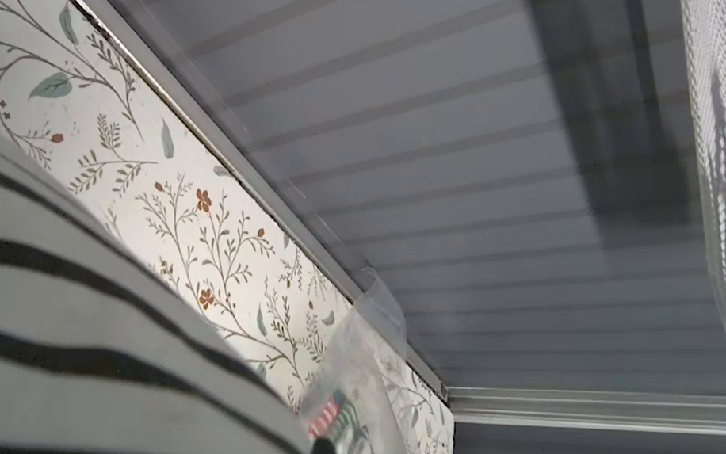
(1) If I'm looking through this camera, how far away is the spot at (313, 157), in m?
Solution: 0.52 m.
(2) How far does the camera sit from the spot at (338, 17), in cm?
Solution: 38 cm.
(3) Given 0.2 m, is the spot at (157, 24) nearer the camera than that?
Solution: No.
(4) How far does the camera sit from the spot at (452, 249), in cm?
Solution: 61 cm.
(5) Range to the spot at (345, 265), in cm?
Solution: 68 cm.
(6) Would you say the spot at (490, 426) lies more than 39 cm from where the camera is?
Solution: Yes.
